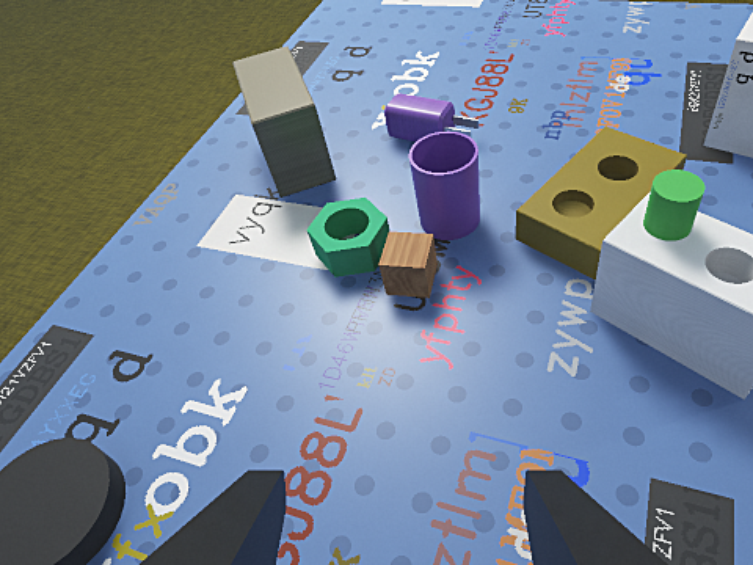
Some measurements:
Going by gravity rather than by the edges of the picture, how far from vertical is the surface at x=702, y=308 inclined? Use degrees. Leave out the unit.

0

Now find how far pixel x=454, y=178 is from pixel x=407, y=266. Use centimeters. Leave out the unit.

5.1

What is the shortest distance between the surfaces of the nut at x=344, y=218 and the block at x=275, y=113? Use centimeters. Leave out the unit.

4.3

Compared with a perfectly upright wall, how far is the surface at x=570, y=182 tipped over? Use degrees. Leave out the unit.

88

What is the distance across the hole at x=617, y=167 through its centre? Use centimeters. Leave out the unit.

2.1

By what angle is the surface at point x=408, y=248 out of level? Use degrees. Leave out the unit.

0

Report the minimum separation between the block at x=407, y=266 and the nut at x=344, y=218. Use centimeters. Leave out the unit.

0.8

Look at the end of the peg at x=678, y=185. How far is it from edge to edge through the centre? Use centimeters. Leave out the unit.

1.9

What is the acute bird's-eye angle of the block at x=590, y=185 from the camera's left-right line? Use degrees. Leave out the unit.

45

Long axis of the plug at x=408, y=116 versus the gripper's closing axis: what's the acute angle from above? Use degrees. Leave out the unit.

27

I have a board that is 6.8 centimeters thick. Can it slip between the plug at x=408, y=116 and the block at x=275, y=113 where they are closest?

Nope

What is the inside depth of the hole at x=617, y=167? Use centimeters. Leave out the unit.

1.2

